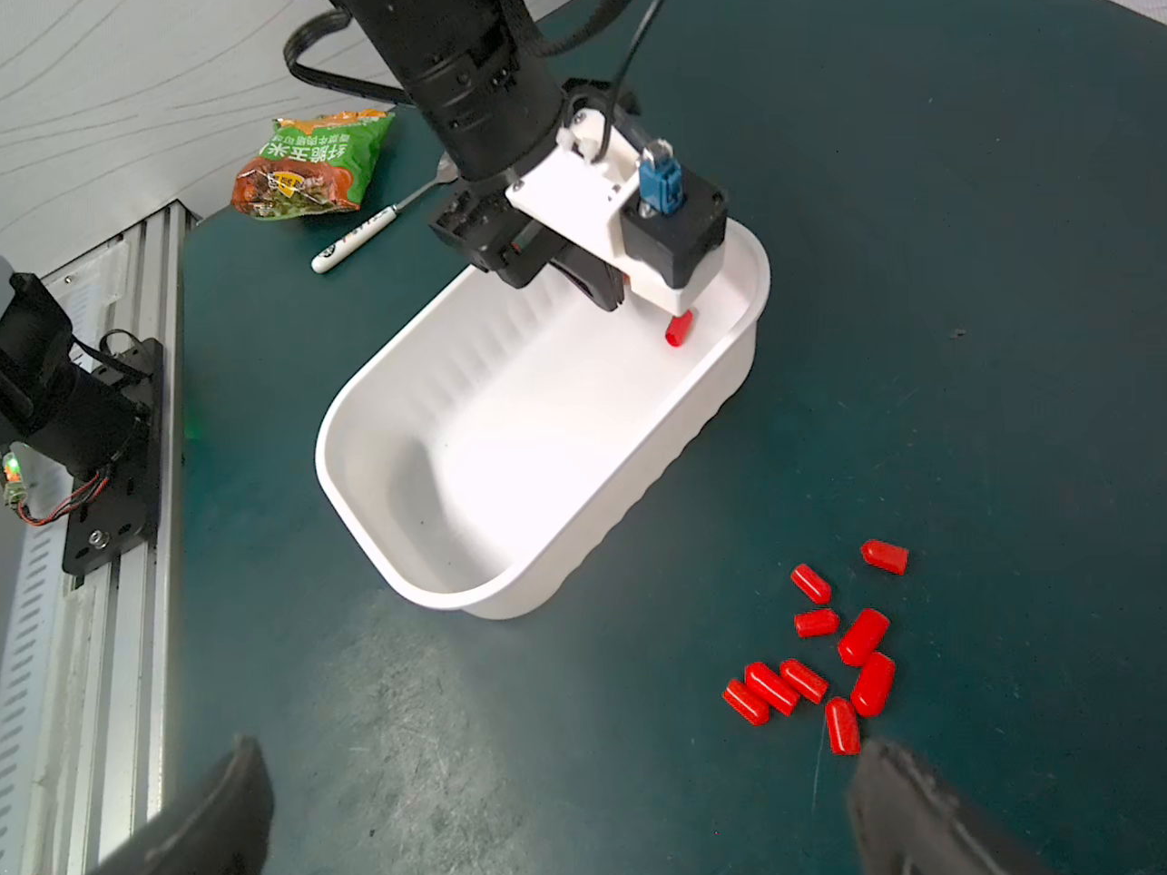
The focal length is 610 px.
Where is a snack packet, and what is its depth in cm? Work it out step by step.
Pixel: (309, 173)
Endpoints: (239, 173), (376, 158)
Size in pixels = √((376 − 239)² + (173 − 158)²) = 138 px
True size ≈ 12.3 cm
Depth = focal length × true size / size in pixels = 610 × 12.3 / 138 = 54.4 cm
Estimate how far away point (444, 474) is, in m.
0.392
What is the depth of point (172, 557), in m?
0.426
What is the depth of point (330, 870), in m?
0.295
